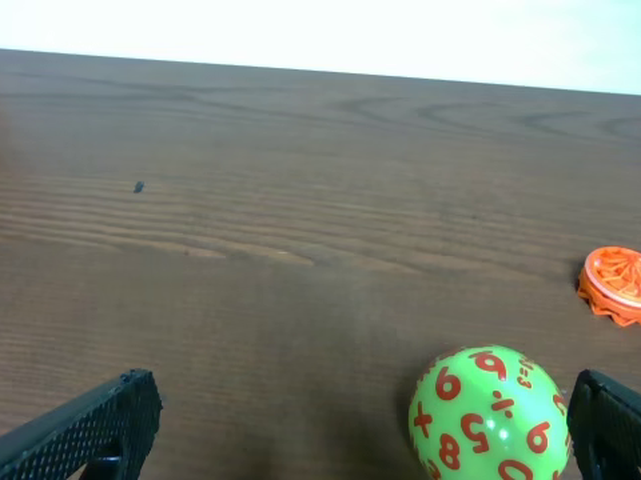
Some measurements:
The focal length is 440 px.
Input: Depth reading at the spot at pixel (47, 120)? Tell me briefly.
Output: The depth of the spot at pixel (47, 120) is 45.3 cm.
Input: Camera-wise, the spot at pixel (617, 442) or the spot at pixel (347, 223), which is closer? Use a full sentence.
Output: From the camera's viewpoint, the closer of the spot at pixel (617, 442) and the spot at pixel (347, 223) is the spot at pixel (617, 442).
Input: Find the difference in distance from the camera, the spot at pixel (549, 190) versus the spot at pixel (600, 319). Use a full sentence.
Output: From the viewpoint, the spot at pixel (549, 190) is farther than the spot at pixel (600, 319) by approximately 10.5 cm.
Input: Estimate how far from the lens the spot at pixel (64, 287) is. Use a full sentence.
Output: In this image, the depth of the spot at pixel (64, 287) is roughly 28.6 cm.
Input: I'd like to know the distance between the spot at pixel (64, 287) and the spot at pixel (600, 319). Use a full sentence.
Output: The direct distance between the spot at pixel (64, 287) and the spot at pixel (600, 319) works out to 33.9 cm.
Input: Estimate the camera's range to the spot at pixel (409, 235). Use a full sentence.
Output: The camera is separated from the spot at pixel (409, 235) by 32.1 cm.
